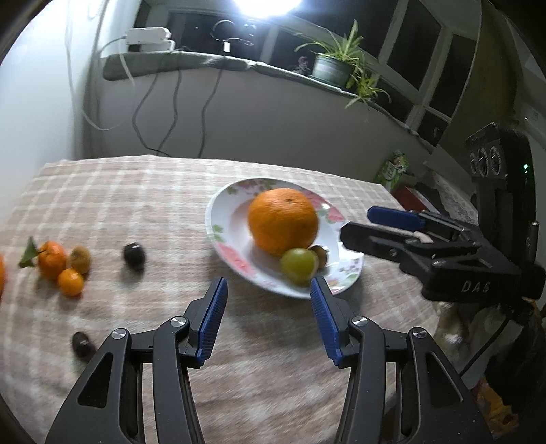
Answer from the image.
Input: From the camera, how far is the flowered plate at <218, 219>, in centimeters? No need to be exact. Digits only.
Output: 21
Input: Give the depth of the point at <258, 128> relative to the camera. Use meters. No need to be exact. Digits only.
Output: 0.61
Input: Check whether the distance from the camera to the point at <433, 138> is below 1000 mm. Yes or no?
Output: no
